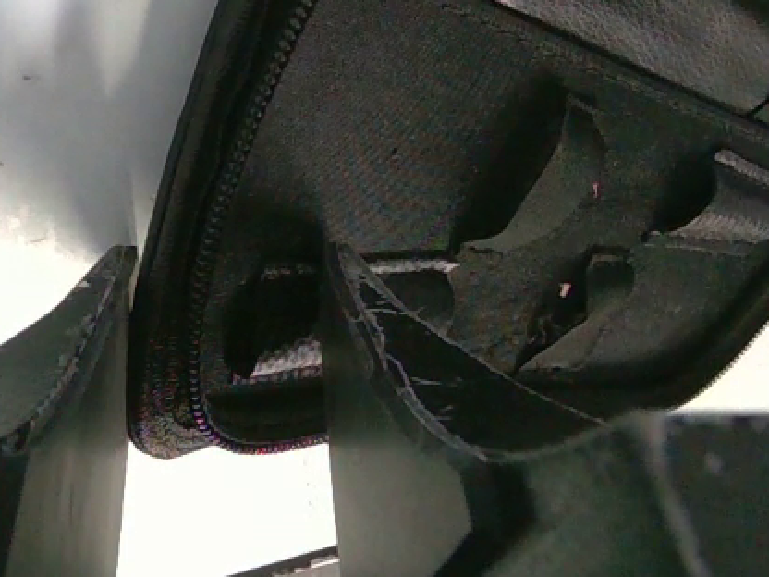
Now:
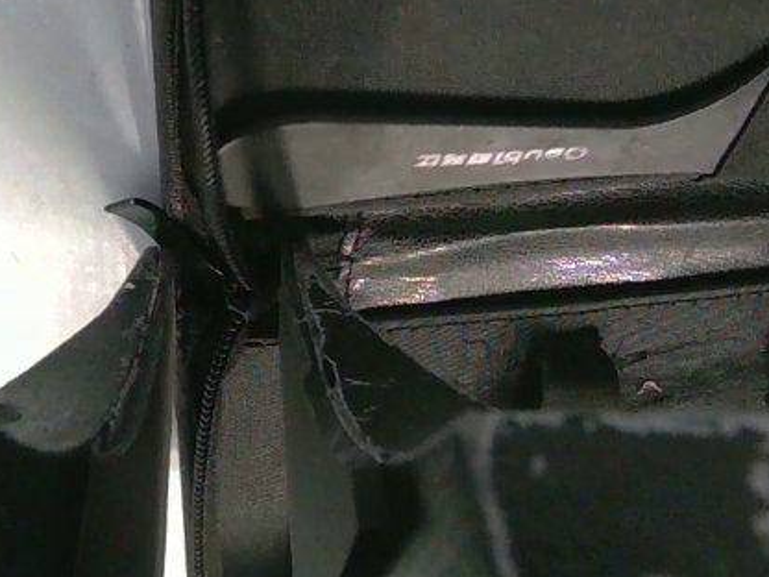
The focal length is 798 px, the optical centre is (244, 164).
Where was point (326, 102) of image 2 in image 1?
out of view
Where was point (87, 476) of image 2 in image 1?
on the gripper
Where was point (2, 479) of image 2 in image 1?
on the gripper
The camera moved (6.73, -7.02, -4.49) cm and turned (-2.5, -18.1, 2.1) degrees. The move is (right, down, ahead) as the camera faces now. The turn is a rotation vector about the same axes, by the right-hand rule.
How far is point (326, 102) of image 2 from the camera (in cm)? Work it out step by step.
In image 1: out of view, so can't triangulate
Depth ≈ 12.6 cm
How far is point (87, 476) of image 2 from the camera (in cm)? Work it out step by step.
In image 1: it moves with the camera, so can't triangulate
Depth ≈ 4.5 cm
